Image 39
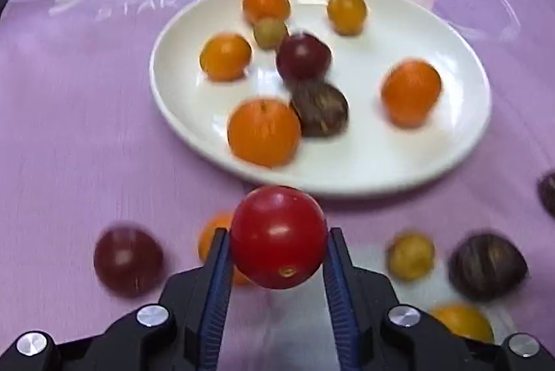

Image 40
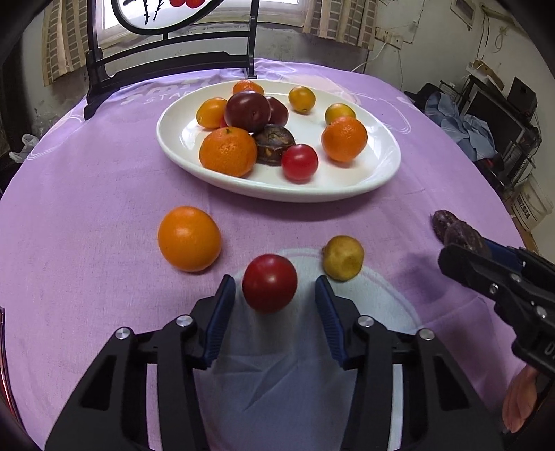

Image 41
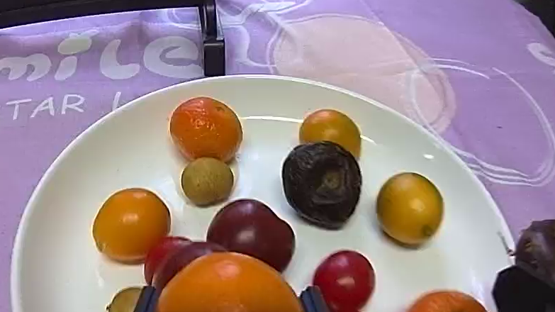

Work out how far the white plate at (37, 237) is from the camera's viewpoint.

About 19.8 cm from the camera.

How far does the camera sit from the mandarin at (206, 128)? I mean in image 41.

About 24.3 cm from the camera.

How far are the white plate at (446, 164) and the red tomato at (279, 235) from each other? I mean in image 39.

Around 14.8 cm, point to point.

